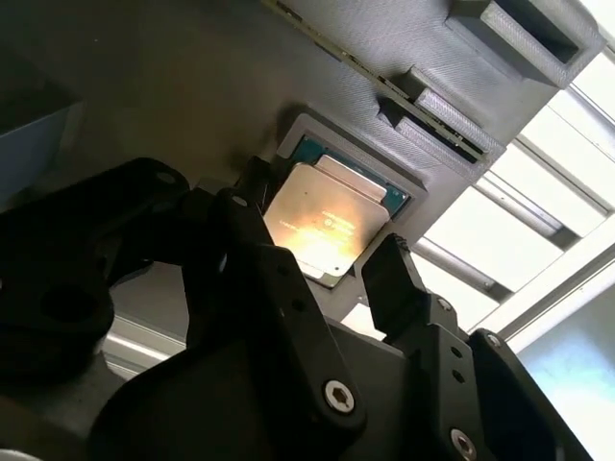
<question>the depth at pixel (481, 229)?</question>
<answer>174 millimeters</answer>
<question>Camera distance of pixel (133, 316)?</question>
<answer>193 millimeters</answer>
<question>depth of pixel (208, 19)</question>
<answer>123 millimeters</answer>
<question>Depth reading at pixel (325, 206)?</question>
<answer>146 millimeters</answer>
<question>What is the depth value of pixel (436, 398)?</question>
<answer>74 millimeters</answer>
